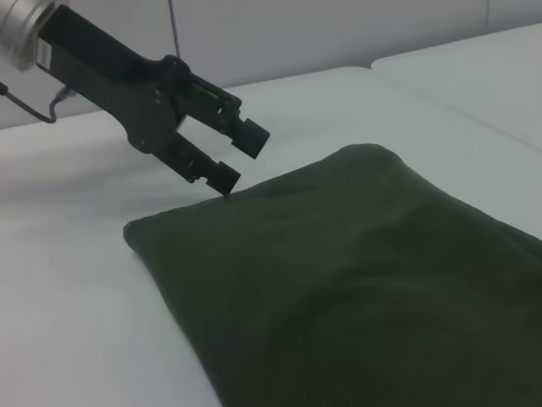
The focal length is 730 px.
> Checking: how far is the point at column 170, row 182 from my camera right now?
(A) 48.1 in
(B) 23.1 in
B
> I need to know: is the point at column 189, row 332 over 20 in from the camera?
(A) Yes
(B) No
B
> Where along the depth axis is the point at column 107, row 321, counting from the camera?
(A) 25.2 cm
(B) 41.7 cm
B
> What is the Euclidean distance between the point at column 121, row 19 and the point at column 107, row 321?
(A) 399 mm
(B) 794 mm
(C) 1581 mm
A
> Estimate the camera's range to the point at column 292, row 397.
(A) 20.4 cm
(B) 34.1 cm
B
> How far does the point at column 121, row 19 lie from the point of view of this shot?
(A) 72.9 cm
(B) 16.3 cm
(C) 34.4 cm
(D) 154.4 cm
A
